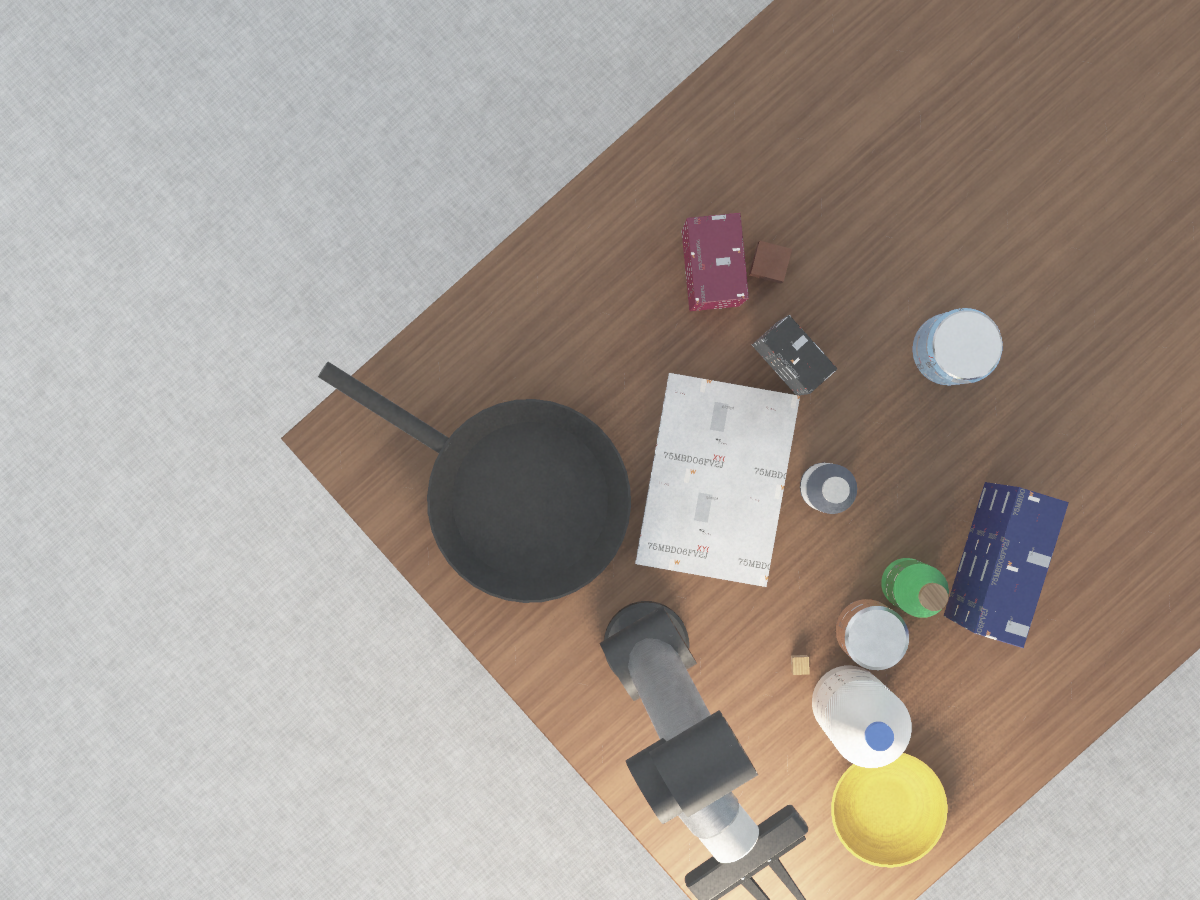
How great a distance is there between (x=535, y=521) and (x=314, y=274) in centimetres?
82.1

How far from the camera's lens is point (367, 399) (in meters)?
2.691

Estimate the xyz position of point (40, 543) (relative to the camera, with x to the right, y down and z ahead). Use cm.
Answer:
(-82.8, 13.8, 341.8)

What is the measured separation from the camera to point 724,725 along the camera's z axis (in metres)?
2.321

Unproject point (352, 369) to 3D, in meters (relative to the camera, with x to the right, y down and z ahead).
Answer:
(-0.366, -0.119, 3.415)

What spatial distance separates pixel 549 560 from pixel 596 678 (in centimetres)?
15.2

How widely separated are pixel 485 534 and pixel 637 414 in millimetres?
231

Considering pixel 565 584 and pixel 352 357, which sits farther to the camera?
pixel 352 357

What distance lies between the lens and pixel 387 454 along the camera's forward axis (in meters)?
2.756

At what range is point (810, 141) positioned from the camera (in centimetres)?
275.2

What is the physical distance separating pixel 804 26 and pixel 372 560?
1109 millimetres

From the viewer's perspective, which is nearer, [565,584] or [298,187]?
[565,584]

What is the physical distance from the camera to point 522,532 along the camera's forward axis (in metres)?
2.753

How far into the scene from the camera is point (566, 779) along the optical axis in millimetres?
3421

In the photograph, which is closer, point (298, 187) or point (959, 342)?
point (959, 342)

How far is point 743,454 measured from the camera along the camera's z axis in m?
2.734

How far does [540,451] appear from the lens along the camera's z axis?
2.752 meters
